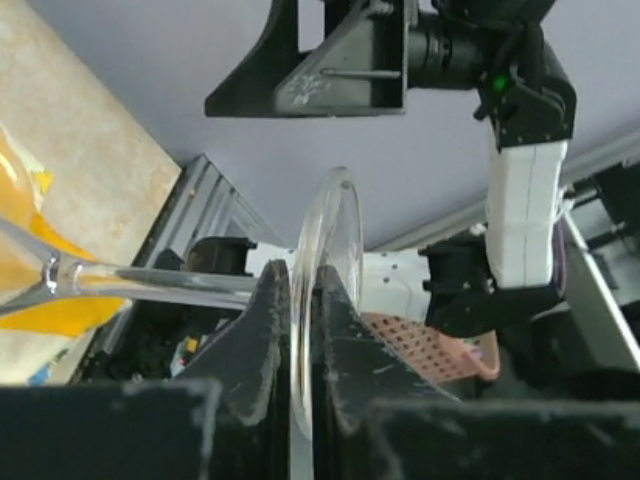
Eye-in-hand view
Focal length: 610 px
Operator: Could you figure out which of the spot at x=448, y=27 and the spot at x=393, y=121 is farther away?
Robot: The spot at x=393, y=121
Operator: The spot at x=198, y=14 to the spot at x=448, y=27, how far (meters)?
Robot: 0.478 m
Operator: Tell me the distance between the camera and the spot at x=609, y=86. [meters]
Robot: 0.799 m
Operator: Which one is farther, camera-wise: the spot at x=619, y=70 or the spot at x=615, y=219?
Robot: The spot at x=615, y=219
